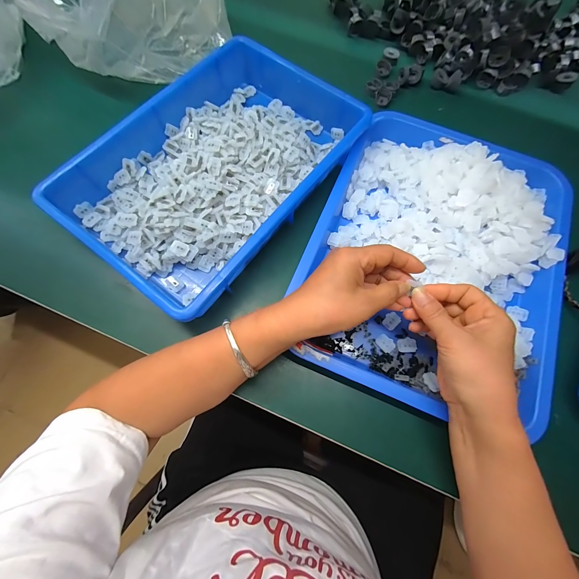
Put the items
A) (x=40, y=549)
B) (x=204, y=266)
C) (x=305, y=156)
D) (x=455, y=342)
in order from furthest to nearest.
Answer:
(x=305, y=156)
(x=204, y=266)
(x=455, y=342)
(x=40, y=549)

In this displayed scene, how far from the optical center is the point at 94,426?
237mm

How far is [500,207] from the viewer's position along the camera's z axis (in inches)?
13.90

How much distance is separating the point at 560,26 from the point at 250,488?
0.964 m

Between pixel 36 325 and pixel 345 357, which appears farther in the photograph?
pixel 36 325

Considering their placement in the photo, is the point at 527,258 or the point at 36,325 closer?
the point at 527,258

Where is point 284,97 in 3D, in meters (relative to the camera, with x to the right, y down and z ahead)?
(-0.008, -0.311, 0.444)

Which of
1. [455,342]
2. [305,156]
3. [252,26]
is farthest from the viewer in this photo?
[252,26]

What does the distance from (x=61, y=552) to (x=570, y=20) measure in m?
1.018

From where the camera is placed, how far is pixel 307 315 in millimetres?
238

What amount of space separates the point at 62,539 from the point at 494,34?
2.651 ft

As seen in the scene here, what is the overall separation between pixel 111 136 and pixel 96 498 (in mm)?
389

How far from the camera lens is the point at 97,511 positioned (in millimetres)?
201

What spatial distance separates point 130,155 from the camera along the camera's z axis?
1.262 ft

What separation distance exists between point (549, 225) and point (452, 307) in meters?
0.217

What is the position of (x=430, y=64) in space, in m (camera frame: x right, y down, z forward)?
(0.255, -0.408, 0.497)

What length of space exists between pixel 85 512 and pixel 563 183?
63.2cm

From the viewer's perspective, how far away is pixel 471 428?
0.765 feet

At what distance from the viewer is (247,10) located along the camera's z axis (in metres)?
0.556

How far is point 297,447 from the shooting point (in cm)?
56.1

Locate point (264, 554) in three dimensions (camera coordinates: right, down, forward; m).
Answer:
(-0.021, 0.229, 0.237)

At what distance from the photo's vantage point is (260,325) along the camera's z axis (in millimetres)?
246

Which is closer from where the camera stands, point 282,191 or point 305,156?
point 282,191
